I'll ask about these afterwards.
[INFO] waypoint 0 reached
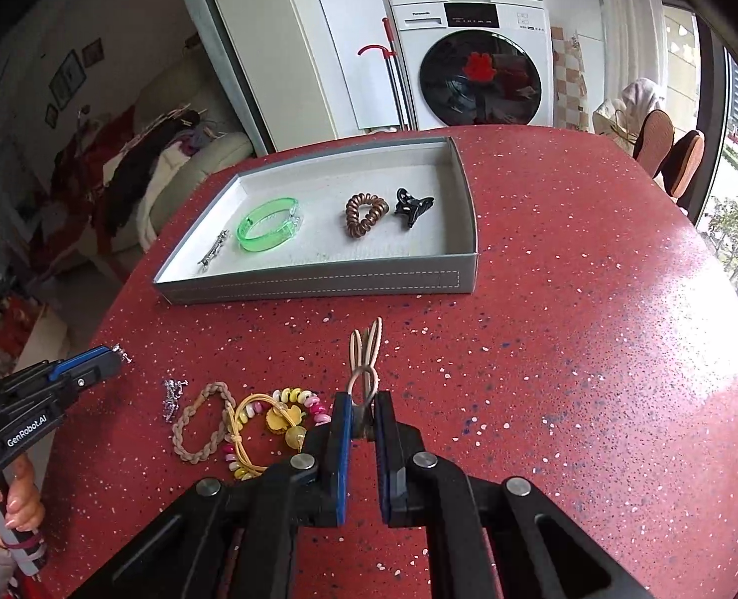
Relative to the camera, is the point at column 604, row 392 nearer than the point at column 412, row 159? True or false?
true
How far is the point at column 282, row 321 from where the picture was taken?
Along the camera's viewing axis, the point at column 282, row 321 is 22.5 cm out.
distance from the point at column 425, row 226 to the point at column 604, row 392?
The point at column 604, row 392 lies at a distance from the point at column 425, row 226 of about 19.2 cm.
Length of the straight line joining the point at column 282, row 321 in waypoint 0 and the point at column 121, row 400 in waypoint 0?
Going straight from the point at column 282, row 321 in waypoint 0 to the point at column 121, row 400 in waypoint 0 covers 18.8 cm.
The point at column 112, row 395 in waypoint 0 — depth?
The distance from the camera to the point at column 112, row 395 in waypoint 0 comes out to 21.7 cm.
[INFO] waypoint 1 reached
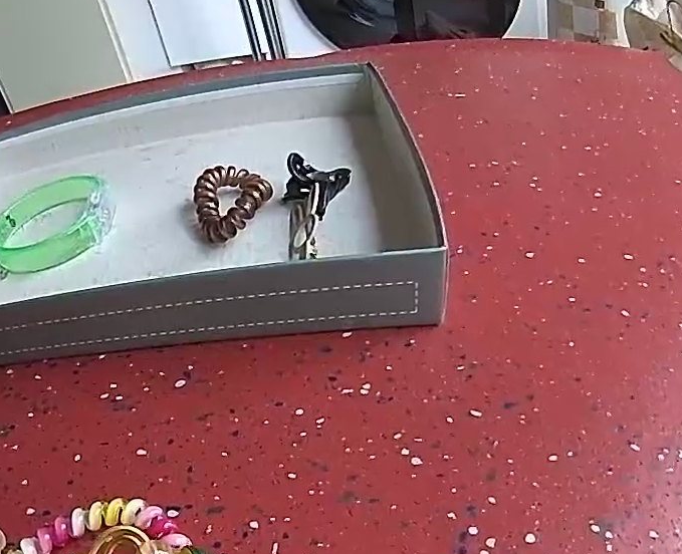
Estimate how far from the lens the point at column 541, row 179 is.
The point at column 541, row 179 has a depth from the camera of 33.2 cm.
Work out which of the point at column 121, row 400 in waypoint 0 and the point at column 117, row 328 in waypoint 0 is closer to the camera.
Of the point at column 117, row 328 in waypoint 0 and the point at column 121, row 400 in waypoint 0, the one nearer the lens is the point at column 121, row 400 in waypoint 0.
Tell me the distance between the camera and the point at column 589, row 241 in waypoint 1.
The distance from the camera to the point at column 589, row 241 in waypoint 1 is 28.7 cm.
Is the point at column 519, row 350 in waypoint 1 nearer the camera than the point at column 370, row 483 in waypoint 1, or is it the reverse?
Between the point at column 519, row 350 in waypoint 1 and the point at column 370, row 483 in waypoint 1, the lens is nearest to the point at column 370, row 483 in waypoint 1.
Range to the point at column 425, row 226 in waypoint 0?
In camera coordinates, the point at column 425, row 226 in waypoint 0 has a depth of 25.8 cm.
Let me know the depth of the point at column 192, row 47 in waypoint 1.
The z-distance from the camera to the point at column 192, row 47 in waypoint 1 is 136.0 cm.
